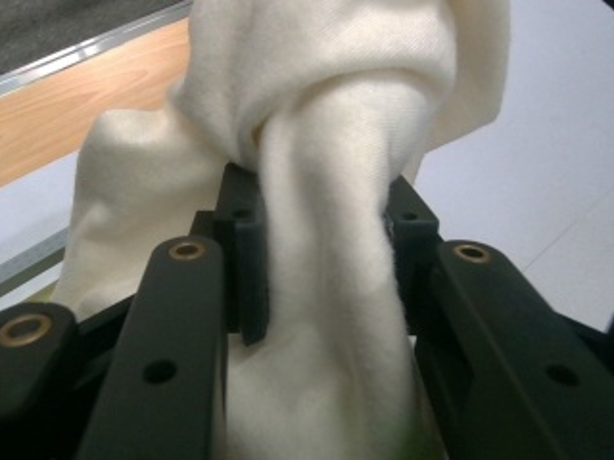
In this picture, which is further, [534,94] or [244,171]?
[534,94]

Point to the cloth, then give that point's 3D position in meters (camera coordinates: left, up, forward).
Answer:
[332,250], at (-0.005, -0.004, 0.087)

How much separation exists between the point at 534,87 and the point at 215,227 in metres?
0.472

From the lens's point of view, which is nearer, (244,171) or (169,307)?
(169,307)

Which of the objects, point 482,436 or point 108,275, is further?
point 108,275

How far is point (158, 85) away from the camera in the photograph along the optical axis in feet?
1.297

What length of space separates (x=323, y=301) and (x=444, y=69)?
2.46 inches

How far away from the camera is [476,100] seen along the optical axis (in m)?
0.123

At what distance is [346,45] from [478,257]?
2.12 inches

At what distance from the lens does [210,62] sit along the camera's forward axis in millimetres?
105

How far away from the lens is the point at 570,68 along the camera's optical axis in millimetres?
475

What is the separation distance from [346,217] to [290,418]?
0.044m

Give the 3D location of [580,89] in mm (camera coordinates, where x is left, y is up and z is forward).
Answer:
(-292, 151, 465)

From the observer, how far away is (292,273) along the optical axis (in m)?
0.093

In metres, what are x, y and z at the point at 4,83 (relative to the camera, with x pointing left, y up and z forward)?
(0.823, 0.401, 1.063)

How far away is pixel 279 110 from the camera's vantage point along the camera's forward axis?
9.8 cm

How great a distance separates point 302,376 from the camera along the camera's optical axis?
0.090m

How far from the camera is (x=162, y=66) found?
40.5 centimetres
